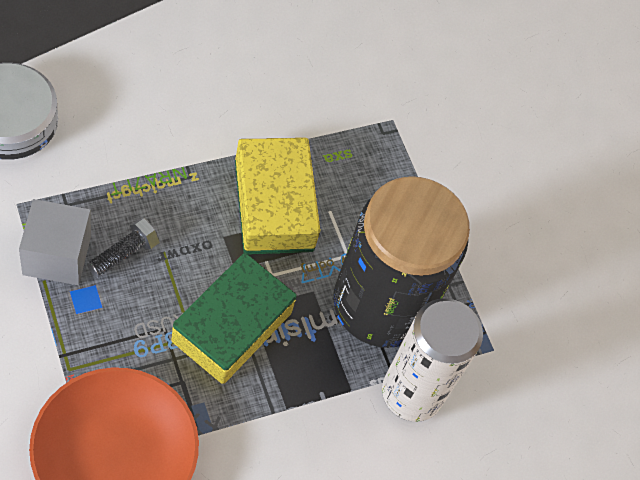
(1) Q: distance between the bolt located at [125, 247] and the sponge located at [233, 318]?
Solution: 11.5 centimetres
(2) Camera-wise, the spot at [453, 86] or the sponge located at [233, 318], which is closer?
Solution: the sponge located at [233, 318]
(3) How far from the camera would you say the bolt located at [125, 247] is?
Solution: 105.5 centimetres
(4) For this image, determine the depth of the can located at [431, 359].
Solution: 92.7 centimetres
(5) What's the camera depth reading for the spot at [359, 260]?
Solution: 97.4 centimetres
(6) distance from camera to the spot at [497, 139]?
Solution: 118.7 centimetres
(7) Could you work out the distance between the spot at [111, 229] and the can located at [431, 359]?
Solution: 32.0 centimetres
